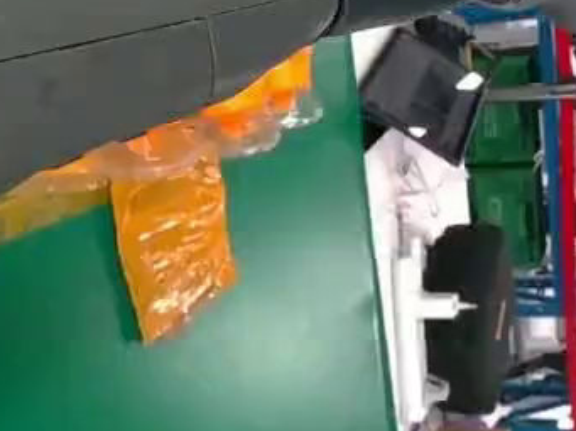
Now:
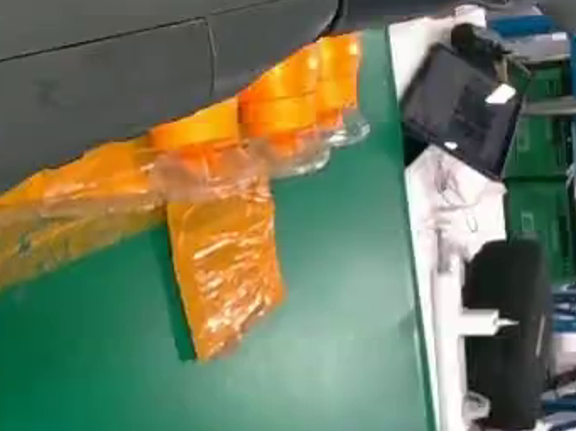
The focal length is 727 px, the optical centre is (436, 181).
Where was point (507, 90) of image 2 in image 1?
[476, 77]
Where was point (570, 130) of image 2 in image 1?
[537, 117]
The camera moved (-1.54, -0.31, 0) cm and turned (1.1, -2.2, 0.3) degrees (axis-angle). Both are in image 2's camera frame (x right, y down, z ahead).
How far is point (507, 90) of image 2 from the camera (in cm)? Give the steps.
In image 1: (476, 77)
Lens distortion: small
Without the rotation = (476, 77) rotated by (-1.1, 2.2, -0.3) degrees = (503, 91)
Parallax in x = 503 - 507 = -4 px, too small to triangulate
Estimated depth ≈ 104.6 cm
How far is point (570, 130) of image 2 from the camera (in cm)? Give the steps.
In image 1: (537, 117)
Lens distortion: small
Without the rotation = (537, 117) rotated by (-1.1, 2.2, -0.3) degrees = (565, 130)
Parallax in x = 565 - 570 = -5 px, too small to triangulate
Estimated depth ≈ 251.8 cm
